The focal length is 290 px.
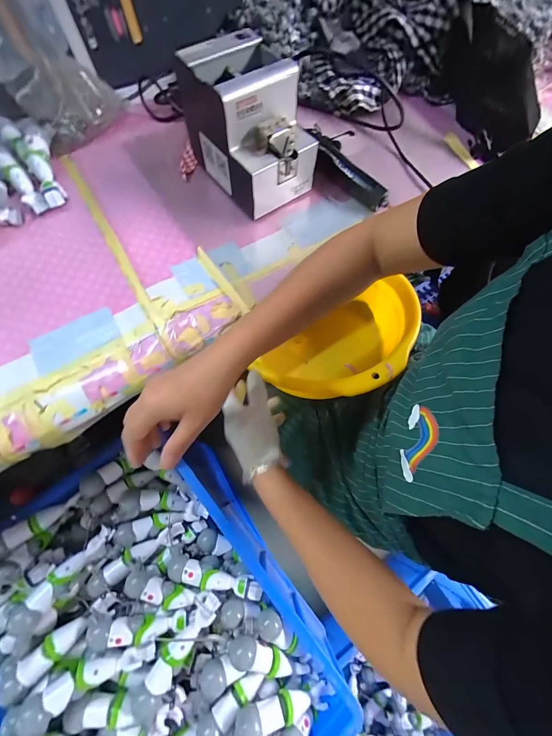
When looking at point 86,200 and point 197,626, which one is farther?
point 86,200

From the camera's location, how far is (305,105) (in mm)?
565

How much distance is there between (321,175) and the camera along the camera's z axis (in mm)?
479

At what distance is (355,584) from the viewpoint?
27.2 centimetres

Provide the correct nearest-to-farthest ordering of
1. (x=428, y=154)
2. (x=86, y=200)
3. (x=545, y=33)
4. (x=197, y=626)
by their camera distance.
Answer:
(x=197, y=626)
(x=86, y=200)
(x=428, y=154)
(x=545, y=33)

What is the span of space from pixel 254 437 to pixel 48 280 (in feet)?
1.23

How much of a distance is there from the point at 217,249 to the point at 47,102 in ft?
1.33

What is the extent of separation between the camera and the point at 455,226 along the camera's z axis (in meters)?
0.27

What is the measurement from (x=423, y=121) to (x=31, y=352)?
774 mm

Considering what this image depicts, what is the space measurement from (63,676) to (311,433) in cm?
45.2

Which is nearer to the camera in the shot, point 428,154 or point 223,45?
point 223,45

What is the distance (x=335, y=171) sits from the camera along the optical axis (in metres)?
0.48

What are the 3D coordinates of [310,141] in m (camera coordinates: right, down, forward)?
(0.051, -0.337, 0.427)

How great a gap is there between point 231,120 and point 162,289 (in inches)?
9.56

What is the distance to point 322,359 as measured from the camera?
51.4 centimetres

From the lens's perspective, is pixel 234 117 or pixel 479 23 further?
pixel 479 23

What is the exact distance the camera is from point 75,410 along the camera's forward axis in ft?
1.15

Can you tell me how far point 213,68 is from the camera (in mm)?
394

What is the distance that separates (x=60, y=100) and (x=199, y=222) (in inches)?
12.53

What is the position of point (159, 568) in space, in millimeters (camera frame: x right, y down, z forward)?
(-192, 329, 472)

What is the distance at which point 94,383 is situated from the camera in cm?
36.0

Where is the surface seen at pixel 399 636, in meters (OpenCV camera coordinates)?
(0.107, 0.232, 0.248)

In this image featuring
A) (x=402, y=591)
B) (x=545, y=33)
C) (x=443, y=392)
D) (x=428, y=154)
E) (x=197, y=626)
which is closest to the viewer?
(x=443, y=392)
